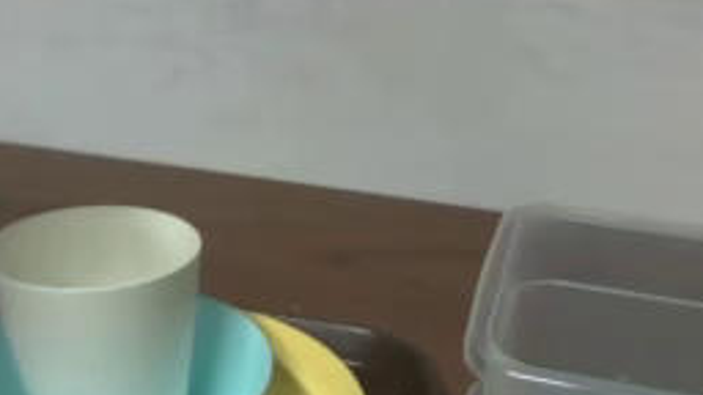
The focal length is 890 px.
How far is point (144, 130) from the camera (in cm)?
62.4
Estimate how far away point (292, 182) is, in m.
0.622
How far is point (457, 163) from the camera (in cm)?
59.5
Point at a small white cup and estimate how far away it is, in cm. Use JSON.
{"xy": [124, 314], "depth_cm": 29.6}
